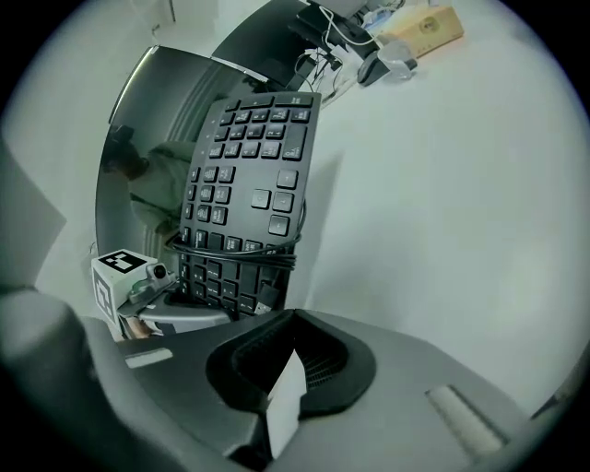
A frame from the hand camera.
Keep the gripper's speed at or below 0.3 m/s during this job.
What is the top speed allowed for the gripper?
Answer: The gripper may move at up to 0.3 m/s.
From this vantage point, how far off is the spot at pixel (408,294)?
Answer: 7.9 cm
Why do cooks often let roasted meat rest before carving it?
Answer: Resting helps the meat hold on to its juices when it is cut.
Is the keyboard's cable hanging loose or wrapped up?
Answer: Wrapped around the keyboard
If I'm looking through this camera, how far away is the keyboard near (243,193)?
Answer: 11.1 cm
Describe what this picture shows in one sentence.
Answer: A wide-angle view from a gripper shows a black keyboard lying against a dark glossy panel on a white surface, with cables and other small items at the far end.
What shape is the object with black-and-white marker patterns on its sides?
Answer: A cube
